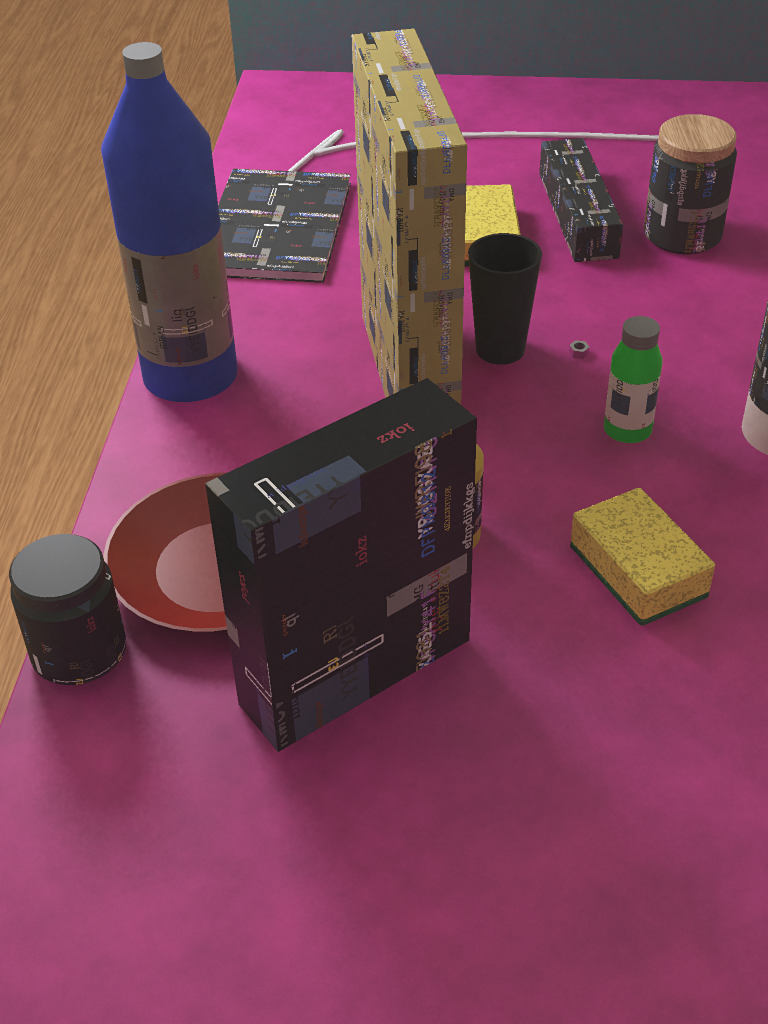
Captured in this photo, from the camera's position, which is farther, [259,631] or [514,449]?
[514,449]

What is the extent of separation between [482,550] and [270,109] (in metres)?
0.778

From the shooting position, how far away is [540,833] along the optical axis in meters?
0.892

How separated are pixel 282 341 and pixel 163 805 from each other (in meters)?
0.522

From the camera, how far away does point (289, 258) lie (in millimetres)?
1370

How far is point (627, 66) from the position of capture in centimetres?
165.3

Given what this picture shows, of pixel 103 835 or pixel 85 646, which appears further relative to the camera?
pixel 85 646

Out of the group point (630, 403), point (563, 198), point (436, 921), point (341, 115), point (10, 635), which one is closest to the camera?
point (436, 921)

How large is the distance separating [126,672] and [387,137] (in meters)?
0.439

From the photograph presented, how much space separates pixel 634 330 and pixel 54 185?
240.9cm

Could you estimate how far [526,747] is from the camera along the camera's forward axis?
94.3 cm

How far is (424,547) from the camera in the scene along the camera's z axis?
0.910 metres

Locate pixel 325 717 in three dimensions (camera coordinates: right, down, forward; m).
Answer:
(-0.041, 0.144, 0.954)

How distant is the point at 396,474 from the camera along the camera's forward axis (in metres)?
0.847

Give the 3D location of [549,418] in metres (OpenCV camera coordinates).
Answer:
(0.146, -0.083, 1.199)

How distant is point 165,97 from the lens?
105.7cm

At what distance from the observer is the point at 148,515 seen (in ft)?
3.588
